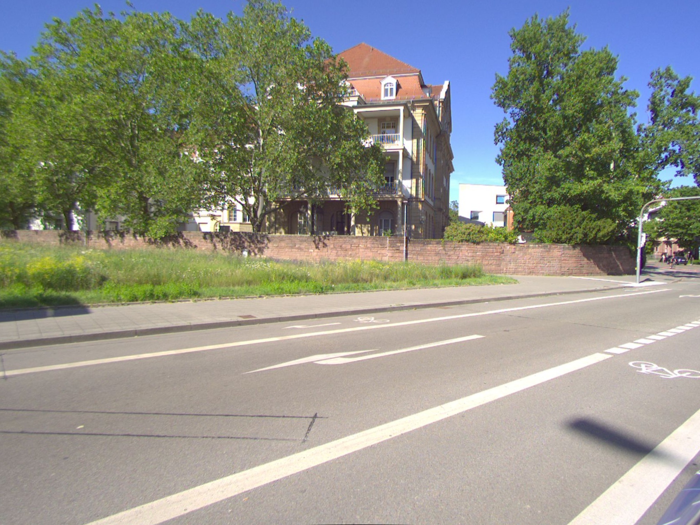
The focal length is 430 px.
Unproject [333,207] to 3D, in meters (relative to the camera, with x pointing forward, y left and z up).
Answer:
(44.43, 1.66, 5.41)

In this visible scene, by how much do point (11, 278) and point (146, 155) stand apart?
2056 cm

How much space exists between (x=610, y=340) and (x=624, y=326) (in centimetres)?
209

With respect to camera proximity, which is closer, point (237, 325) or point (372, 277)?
point (237, 325)

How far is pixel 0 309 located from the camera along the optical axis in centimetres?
919

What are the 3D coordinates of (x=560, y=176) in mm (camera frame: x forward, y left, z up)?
(33319, -16404, 6408)

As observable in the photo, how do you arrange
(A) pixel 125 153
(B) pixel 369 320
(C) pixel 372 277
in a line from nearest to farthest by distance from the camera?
(B) pixel 369 320, (C) pixel 372 277, (A) pixel 125 153

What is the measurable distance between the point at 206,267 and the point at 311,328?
7577 millimetres

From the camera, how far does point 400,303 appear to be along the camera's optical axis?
41.1ft

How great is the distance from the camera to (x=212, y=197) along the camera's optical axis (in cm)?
3689

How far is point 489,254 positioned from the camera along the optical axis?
29968 mm

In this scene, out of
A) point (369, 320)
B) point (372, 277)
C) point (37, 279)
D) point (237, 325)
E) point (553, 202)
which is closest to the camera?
point (237, 325)

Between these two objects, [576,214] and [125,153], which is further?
[125,153]

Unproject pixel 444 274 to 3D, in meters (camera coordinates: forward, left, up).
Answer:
(20.81, -4.55, -0.56)

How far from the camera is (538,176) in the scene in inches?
1452

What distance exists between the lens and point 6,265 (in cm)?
1073

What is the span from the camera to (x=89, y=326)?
8.14 meters

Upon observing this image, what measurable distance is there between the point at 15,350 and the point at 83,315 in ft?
7.83

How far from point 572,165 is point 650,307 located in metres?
22.4

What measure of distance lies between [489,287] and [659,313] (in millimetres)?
6892

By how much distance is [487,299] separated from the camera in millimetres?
15094

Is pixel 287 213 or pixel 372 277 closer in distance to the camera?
pixel 372 277

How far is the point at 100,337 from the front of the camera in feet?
25.5
